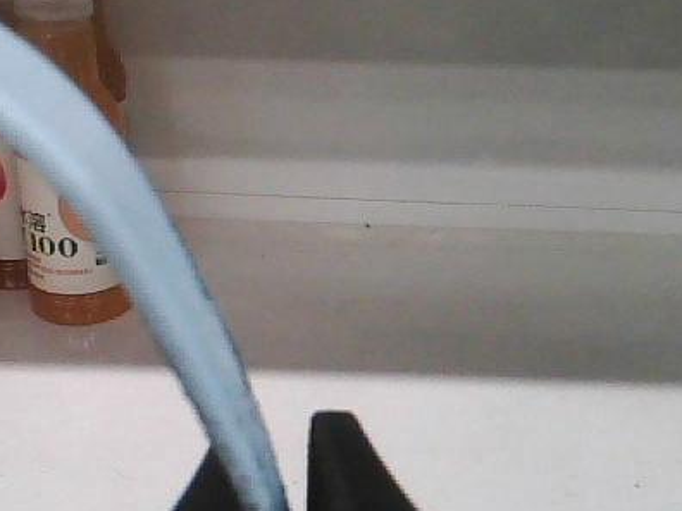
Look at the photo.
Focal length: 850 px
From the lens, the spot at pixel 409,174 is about 26 inches away.
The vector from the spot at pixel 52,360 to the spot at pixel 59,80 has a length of 15 inches.
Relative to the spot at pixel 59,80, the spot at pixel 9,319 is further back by 15 inches.
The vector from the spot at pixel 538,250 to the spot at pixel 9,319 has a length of 15 inches.
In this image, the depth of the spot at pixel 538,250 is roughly 25 inches.
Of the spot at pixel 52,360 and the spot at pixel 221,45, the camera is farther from the spot at pixel 221,45.
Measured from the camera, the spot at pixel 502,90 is 25 inches away.
